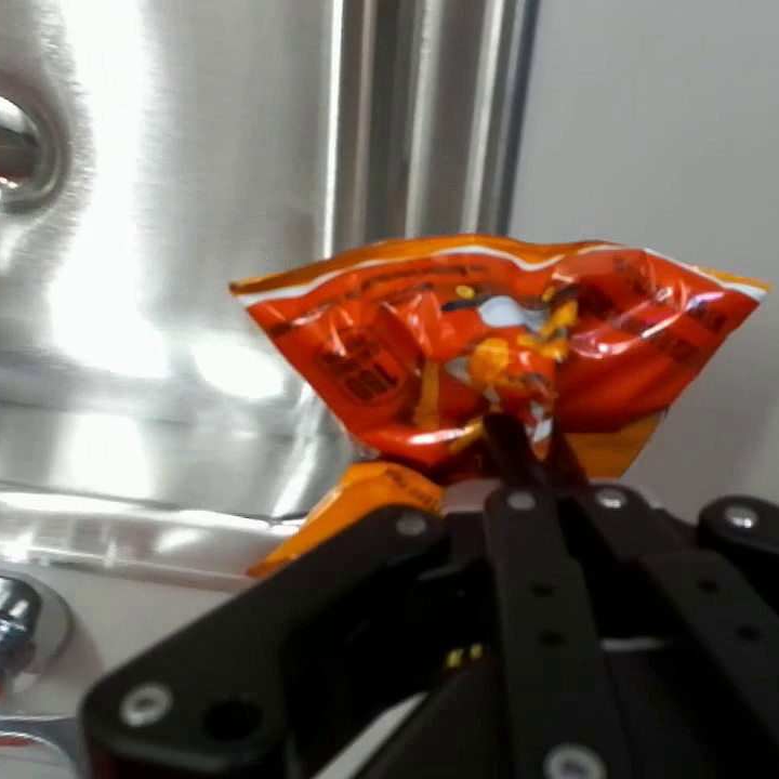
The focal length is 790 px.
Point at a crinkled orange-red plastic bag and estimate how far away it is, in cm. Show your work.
Position in the image: (439, 331)
Endpoints: (303, 376), (764, 290)
Apparent size = sqrt((764 - 303)**2 + (376 - 290)**2) = 469 px
True size ~ 9.3 cm
Distance = focal length * true size / apparent size = 790 * 9.3 / 469 = 15.7 cm
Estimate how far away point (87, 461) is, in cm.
34.4
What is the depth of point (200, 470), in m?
0.34
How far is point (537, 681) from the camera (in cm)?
8.0
